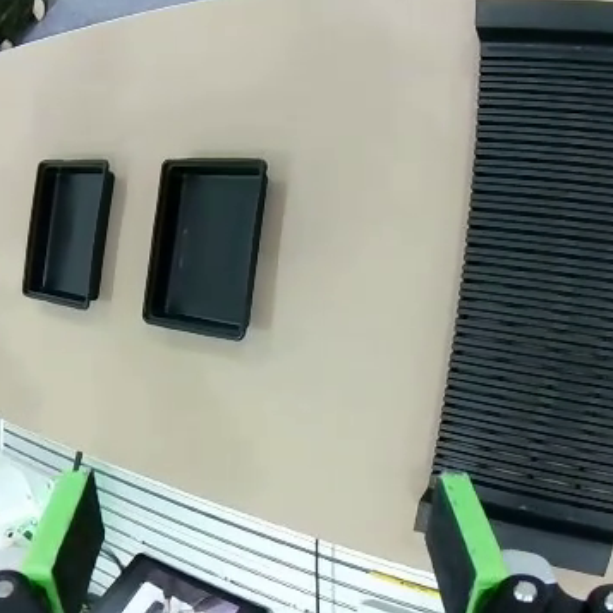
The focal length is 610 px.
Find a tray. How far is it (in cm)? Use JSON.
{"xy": [200, 284], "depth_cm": 69.2}
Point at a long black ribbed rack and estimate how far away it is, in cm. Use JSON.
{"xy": [567, 236], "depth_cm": 46.8}
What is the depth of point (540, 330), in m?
0.483
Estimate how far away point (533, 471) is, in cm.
48.4
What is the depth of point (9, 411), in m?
0.886
